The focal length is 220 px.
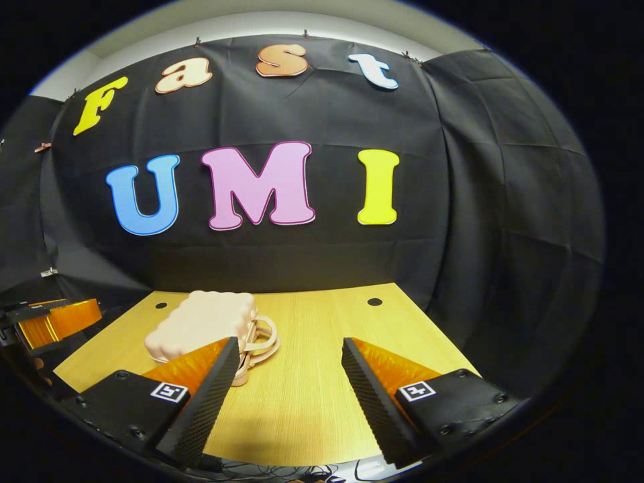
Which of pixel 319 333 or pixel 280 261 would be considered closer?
pixel 319 333

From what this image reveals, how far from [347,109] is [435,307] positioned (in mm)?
1021

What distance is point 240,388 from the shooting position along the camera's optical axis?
1.140ft

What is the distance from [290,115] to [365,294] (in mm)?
781

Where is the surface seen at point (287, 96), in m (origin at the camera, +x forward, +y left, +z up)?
(0.569, 0.089, 0.563)

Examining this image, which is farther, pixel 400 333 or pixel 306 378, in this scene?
pixel 400 333

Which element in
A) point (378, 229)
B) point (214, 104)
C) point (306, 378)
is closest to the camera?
point (306, 378)

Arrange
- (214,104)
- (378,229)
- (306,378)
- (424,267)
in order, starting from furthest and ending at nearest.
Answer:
(424,267) > (378,229) > (214,104) > (306,378)

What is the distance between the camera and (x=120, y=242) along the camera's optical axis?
551 millimetres

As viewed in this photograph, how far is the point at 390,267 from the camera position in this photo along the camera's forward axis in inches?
33.37

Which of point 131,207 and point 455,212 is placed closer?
point 131,207

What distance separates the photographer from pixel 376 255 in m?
0.814

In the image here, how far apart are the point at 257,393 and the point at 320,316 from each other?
0.369 meters

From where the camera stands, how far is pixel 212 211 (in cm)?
62.8

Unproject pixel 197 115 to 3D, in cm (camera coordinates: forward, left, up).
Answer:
(50.8, 38.8, 49.0)

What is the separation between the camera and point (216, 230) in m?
0.655

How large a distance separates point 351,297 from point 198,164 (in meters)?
0.763

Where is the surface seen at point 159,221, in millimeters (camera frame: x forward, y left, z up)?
(574, 547, 83)

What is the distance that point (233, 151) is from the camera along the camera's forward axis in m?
0.578

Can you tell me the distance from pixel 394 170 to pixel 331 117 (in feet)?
1.021

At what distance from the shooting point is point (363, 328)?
1.951 ft

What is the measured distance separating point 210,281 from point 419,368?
0.822 meters

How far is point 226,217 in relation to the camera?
2.106 feet
